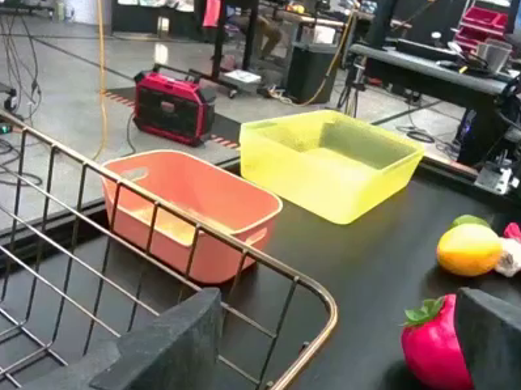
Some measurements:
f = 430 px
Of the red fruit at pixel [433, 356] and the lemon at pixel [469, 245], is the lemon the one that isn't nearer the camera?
yes

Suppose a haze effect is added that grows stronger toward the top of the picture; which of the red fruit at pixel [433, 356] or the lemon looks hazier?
the lemon

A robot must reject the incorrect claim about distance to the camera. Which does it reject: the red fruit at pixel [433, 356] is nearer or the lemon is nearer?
the lemon is nearer

